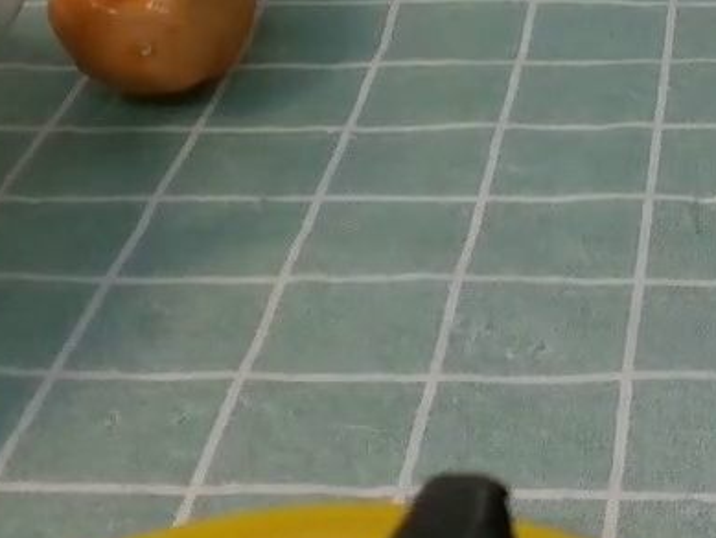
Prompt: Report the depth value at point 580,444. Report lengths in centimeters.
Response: around 35.7 centimeters

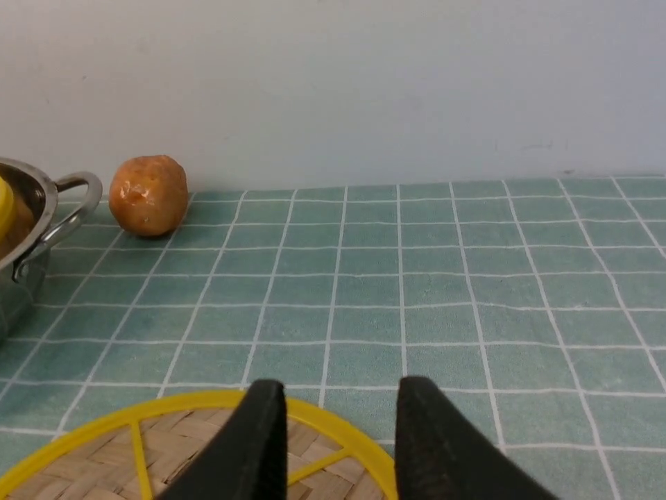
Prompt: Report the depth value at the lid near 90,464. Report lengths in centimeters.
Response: around 28.6 centimeters

